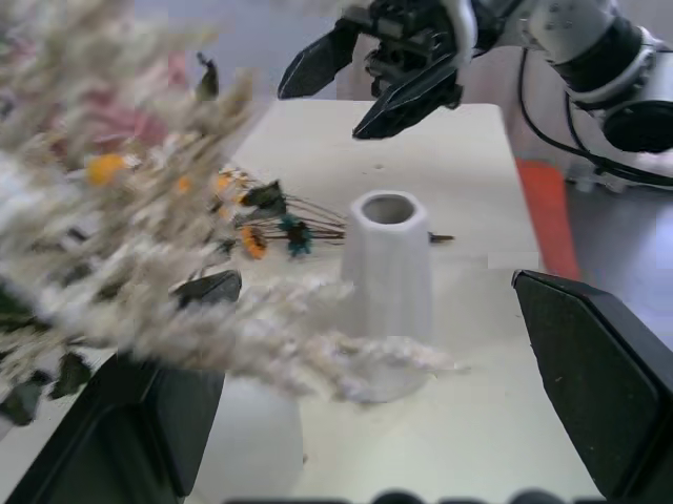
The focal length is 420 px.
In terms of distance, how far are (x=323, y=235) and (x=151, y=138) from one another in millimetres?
365

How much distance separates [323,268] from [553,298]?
32.3 cm

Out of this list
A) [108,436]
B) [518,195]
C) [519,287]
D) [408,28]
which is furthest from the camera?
[518,195]

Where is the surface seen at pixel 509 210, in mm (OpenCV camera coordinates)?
(195, -49, 466)

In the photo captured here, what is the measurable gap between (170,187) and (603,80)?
13.37 inches

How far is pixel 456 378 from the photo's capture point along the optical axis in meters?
0.302

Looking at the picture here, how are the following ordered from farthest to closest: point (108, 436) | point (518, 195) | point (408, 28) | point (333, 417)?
1. point (518, 195)
2. point (333, 417)
3. point (408, 28)
4. point (108, 436)

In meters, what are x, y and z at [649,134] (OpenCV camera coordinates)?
(0.236, -0.091, 0.310)

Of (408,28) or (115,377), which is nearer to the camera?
(115,377)

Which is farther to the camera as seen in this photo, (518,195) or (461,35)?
(518,195)

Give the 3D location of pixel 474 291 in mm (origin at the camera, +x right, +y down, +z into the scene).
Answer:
(123, 33, 369)

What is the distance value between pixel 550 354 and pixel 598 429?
0.062 ft

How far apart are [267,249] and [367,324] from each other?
19.8 cm

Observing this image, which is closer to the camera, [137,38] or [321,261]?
[137,38]

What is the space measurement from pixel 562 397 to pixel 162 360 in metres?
0.076

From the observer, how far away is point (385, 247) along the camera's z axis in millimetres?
229

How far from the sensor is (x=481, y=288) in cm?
37.1

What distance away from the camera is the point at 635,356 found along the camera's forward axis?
0.205ft

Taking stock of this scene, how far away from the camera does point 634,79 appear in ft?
0.970

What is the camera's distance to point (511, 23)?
27.6 centimetres

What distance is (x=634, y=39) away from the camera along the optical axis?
0.286 metres

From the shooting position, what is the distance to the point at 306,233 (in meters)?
0.400

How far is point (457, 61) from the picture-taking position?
245mm
